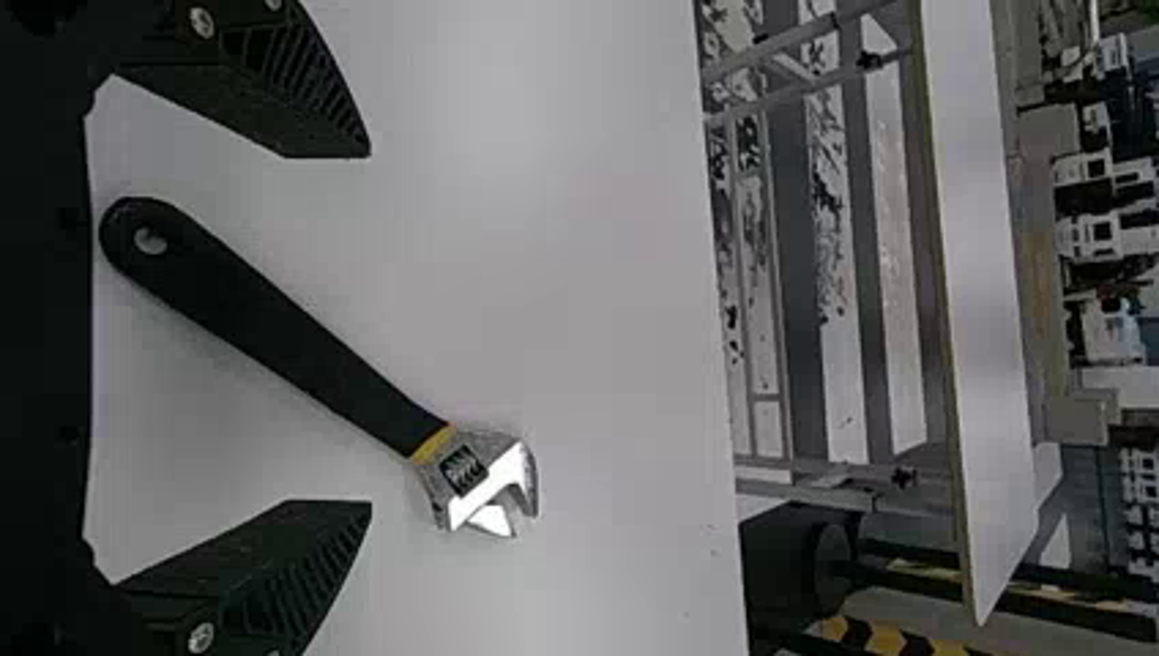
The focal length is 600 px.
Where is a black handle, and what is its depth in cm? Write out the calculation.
Location: (168, 252)
Opposite edges: (107, 212), (434, 431)
Size in pixels = √((434 - 107)² + (431 - 212)²) = 394 px
Actual size ≈ 13.0 cm
Distance = focal length · actual size / size in pixels = 600 · 13.0 / 394 = 19.8 cm
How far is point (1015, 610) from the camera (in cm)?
173.3
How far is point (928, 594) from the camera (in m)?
1.889
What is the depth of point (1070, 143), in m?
5.283
